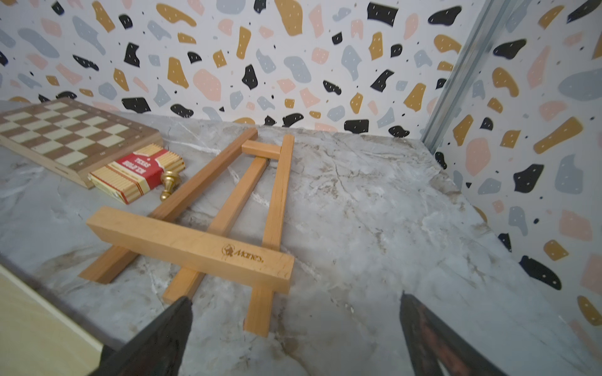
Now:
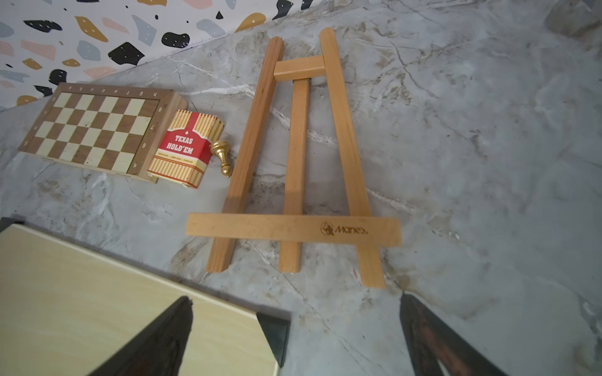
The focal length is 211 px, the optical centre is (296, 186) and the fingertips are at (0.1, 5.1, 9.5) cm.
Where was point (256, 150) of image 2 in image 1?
[200, 189]
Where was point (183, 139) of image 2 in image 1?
[142, 162]
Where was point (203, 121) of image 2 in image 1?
[168, 156]
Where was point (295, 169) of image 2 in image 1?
[226, 213]
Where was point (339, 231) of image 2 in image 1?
[238, 254]
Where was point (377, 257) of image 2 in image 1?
[267, 301]
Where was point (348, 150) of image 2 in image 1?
[276, 207]
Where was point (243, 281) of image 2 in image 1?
[114, 305]
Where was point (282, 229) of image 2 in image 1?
[185, 240]
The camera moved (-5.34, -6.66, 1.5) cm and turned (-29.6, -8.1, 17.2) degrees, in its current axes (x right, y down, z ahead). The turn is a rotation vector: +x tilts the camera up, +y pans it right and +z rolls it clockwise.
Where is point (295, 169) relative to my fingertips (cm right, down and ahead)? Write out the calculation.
In image 1: (226, 213)
Lens distortion: small, but non-square pixels can throw off triangulation
Depth by eye ≈ 23.3 cm
Right of the camera = (x − centre x) × depth ÷ focal length = (295 − 296) × 23.3 ÷ 211 = -0.1 cm
Down from the camera = (y − centre y) × depth ÷ focal length = (169 − 186) × 23.3 ÷ 211 = -1.9 cm
From the fingertips = (right, down, depth) − fingertips = (-0.1, -1.9, 23.3) − (0.1, 5.1, 9.5) = (-0.2, -7.0, 13.8) cm
Would the fingertips close on that exact spot? no
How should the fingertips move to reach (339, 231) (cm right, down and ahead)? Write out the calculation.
In image 1: (238, 254)
Lens distortion: small
With the camera's turn undone = (238, 254) rotated by (29.6, 8.1, -17.2) degrees = (276, 152)
Disparity in y = 152 − 231 = -79 px
Pixels from centre = 152 − 186 = -34 px
Depth = (focal length × move down − pixels from centre × move ahead) ÷ disparity = (211 × (-6.66) − (-34) × 1.5) ÷ (-79) = (-1405.26 − (-51)) ÷ (-79) = -1354.26 ÷ (-79) = 17.1 cm
Right of the camera ≈ 3.5 cm
Down from the camera ≈ 3.4 cm
From the fingertips = (right, down, depth) − fingertips = (3.5, 3.4, 17.1) − (0.1, 5.1, 9.5) = (3.4, -1.7, 7.6) cm
Would the fingertips close on that exact spot? no
